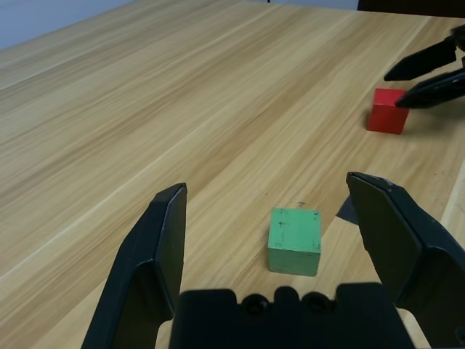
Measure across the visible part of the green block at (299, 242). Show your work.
Actual span: about 4.2 cm
Opposite edges: (268, 239), (321, 244)
Apparent span = sqrt((321 - 268)^2 + (244 - 239)^2) = 53 px
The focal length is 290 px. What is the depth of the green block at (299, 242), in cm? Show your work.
Depth = focal length * actual span / apparent span = 290 * 4.2 / 53 = 23.0 cm
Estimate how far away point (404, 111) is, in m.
0.335
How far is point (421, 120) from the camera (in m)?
0.373
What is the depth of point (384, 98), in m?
0.346
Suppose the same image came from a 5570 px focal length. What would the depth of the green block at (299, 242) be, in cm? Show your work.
Depth = focal length * actual span / apparent span = 5570 * 4.2 / 53 = 441.4 cm
